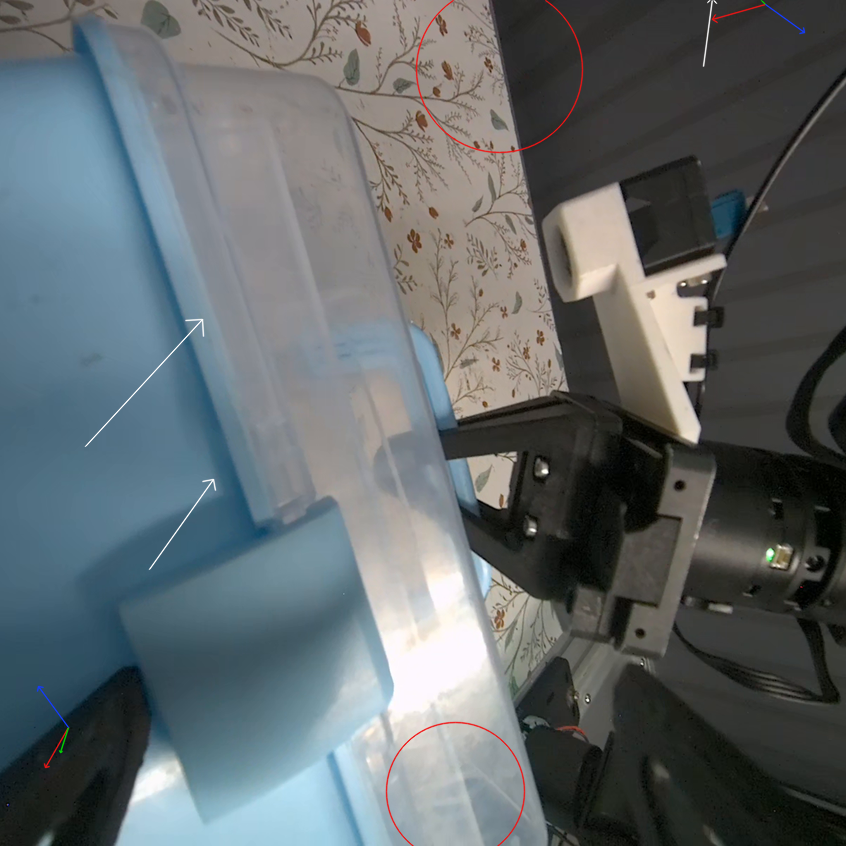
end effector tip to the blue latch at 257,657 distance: 24 millimetres
